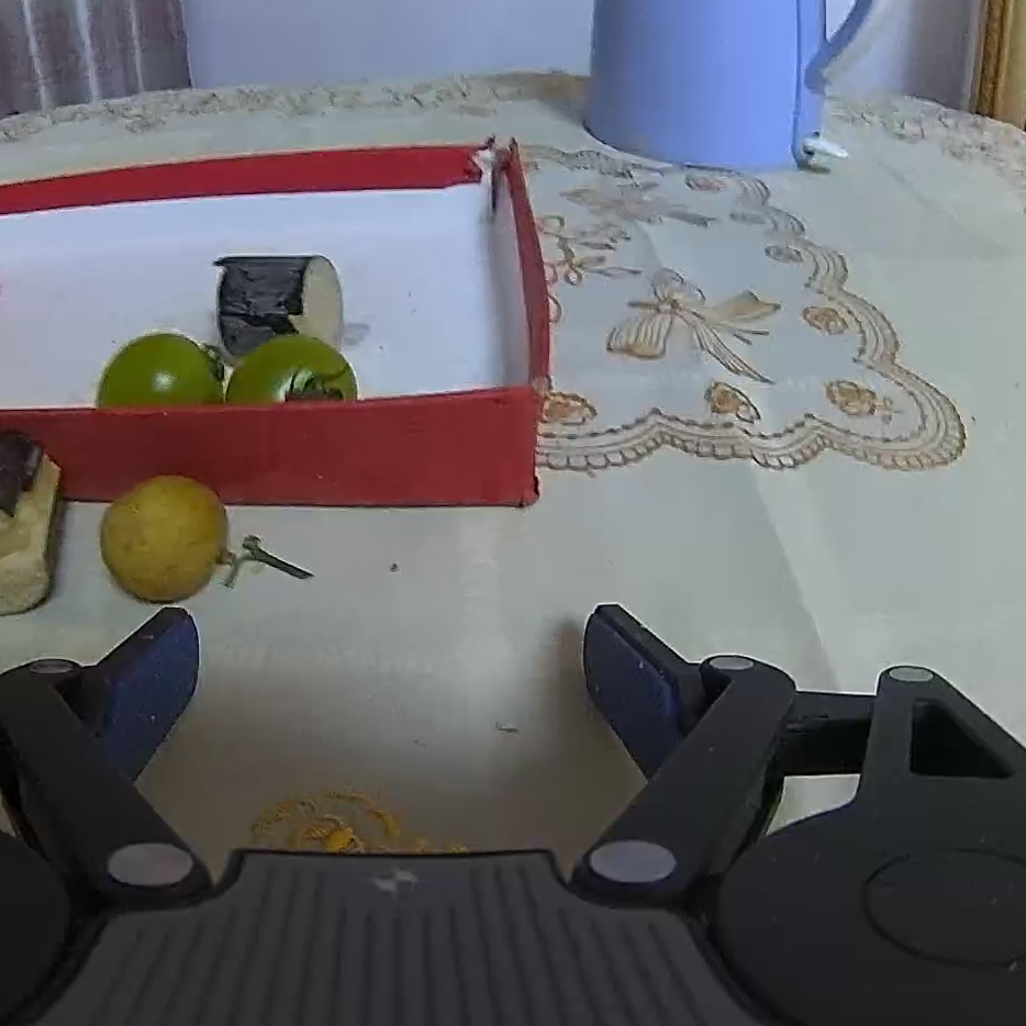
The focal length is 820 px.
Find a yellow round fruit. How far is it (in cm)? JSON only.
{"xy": [165, 535], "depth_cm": 17.4}
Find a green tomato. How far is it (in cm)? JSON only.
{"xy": [292, 366], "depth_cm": 20.6}
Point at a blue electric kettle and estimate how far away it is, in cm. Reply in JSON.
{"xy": [714, 54], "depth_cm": 40.2}
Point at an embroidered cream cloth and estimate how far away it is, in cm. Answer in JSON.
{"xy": [934, 401], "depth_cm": 23.2}
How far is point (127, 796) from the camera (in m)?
0.07
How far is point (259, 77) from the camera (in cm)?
127.0
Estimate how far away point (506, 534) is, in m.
0.20
